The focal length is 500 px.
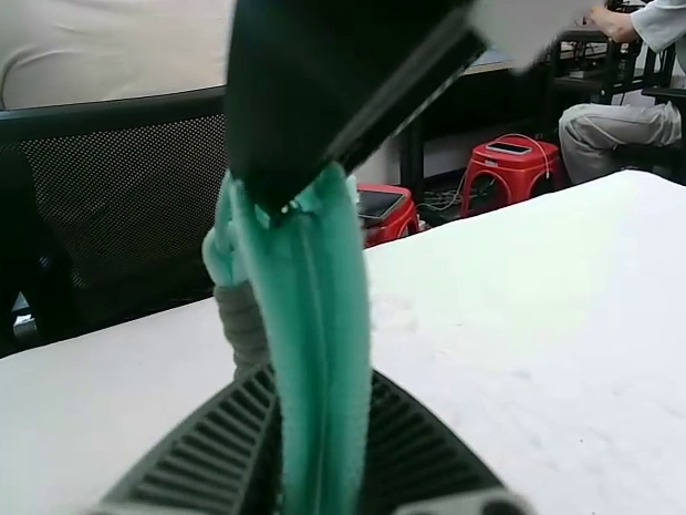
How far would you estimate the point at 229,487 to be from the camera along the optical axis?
85 mm

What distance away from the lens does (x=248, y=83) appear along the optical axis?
7.7 centimetres

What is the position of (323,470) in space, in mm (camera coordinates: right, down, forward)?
(-4, 40, 95)

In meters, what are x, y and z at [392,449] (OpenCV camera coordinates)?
(0.009, 0.036, 0.096)

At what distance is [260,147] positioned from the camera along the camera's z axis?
8.3cm

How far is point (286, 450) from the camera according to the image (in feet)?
0.315

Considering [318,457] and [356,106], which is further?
[318,457]

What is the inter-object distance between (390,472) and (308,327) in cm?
3.0

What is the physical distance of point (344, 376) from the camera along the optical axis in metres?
0.092

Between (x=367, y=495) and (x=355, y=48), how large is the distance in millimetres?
73

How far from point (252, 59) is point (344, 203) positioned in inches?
1.10

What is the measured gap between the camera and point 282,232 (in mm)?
89

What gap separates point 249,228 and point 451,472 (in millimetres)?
56

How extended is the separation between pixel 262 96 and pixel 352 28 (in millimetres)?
20

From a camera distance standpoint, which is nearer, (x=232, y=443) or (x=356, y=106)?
(x=356, y=106)

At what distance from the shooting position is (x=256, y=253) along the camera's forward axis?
0.090 meters

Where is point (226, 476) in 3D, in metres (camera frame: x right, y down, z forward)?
(-0.020, 0.038, 0.087)

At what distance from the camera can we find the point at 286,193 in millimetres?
85

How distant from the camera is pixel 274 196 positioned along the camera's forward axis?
0.283ft
